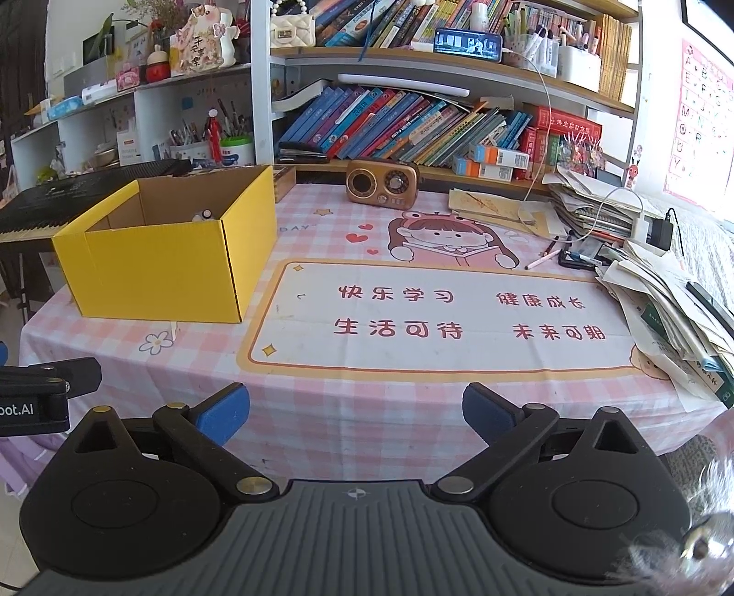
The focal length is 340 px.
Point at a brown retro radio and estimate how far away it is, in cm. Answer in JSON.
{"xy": [382, 181], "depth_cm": 61.9}
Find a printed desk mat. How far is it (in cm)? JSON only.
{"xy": [441, 317], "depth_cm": 37.7}
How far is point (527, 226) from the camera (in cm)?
60.6
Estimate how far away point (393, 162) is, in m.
0.604
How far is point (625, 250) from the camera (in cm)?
52.0
